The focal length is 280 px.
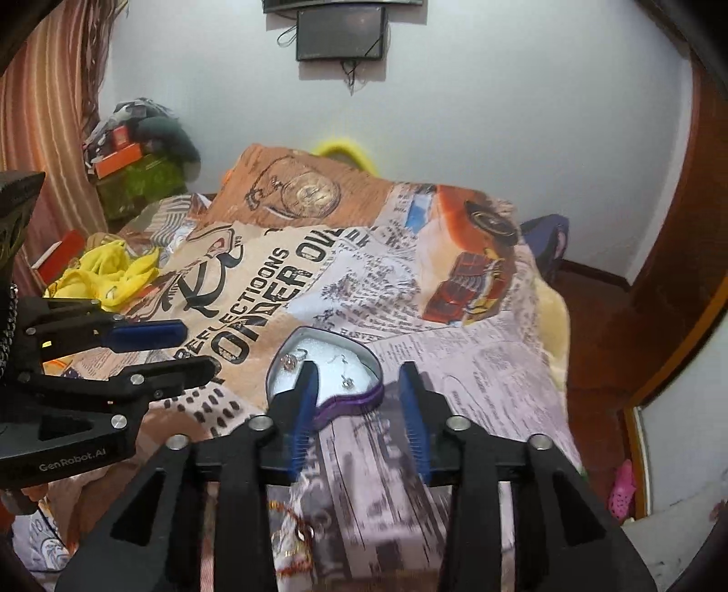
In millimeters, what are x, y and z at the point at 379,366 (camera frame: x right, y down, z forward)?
(21, 56, 235)

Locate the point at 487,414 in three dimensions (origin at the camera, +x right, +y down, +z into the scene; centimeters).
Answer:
(12.2, 10.5, 22.3)

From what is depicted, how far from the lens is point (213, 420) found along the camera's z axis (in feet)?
0.682

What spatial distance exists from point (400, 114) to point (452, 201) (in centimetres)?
77.0

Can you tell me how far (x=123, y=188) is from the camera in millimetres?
1050

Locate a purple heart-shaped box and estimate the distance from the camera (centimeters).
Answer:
[350, 402], 21.8 centimeters

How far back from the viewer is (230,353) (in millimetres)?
268

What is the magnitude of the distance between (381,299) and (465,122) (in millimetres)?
1194

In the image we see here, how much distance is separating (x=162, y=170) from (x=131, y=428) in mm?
1752

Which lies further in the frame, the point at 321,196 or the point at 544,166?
the point at 544,166

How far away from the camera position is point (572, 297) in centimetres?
127.3

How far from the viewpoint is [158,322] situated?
140 millimetres

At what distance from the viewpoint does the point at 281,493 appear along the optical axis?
17.2 centimetres

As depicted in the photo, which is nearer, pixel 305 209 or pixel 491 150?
pixel 305 209

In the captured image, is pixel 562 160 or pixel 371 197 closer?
pixel 371 197

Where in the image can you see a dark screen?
(341, 33)

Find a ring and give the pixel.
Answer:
(290, 360)

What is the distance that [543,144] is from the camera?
98.9 centimetres

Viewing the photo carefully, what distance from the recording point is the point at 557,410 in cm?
22.8

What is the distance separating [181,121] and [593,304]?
106.93 inches
